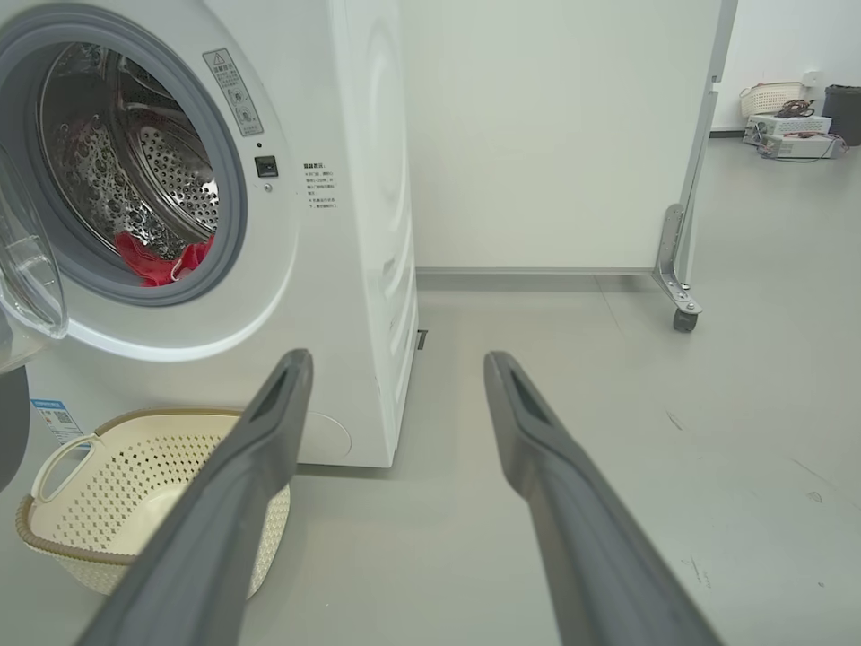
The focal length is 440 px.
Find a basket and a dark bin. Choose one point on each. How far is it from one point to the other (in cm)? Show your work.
Basket: pixel (765, 97), depth ≈ 234.8 cm
Dark bin: pixel (849, 101), depth ≈ 201.3 cm
Difference across the image ≈ 25.3 cm
Depth difference = 234.8 - 201.3 = 33.5 cm
Distance = sqrt(difference across the image^2 + depth difference^2) = sqrt(25.3^2 + 33.5^2) = 42.0 cm
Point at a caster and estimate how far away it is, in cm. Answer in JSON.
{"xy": [682, 319], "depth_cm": 93.8}
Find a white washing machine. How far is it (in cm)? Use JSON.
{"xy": [243, 140], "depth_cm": 44.8}
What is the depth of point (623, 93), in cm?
84.2
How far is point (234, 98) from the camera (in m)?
0.423
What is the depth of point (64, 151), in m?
0.588
